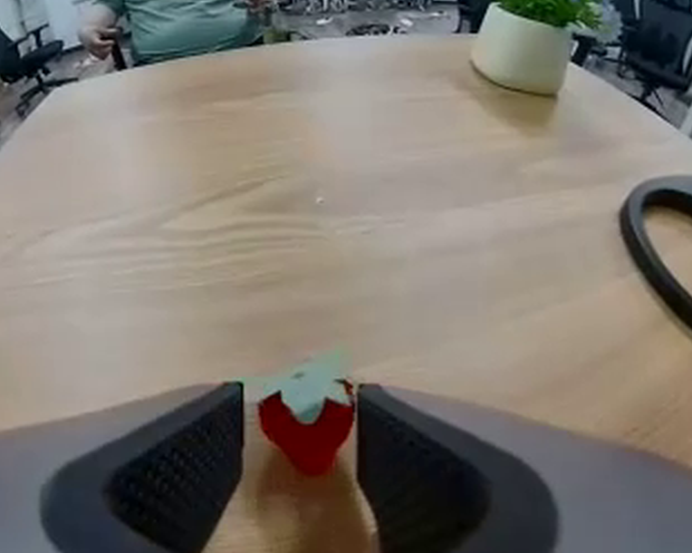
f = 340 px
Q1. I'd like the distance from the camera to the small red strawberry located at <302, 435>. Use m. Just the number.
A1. 0.114

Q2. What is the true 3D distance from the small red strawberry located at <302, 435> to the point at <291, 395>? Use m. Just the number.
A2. 0.017

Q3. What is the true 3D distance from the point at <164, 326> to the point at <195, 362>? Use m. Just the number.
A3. 0.026

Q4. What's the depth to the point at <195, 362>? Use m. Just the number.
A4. 0.135

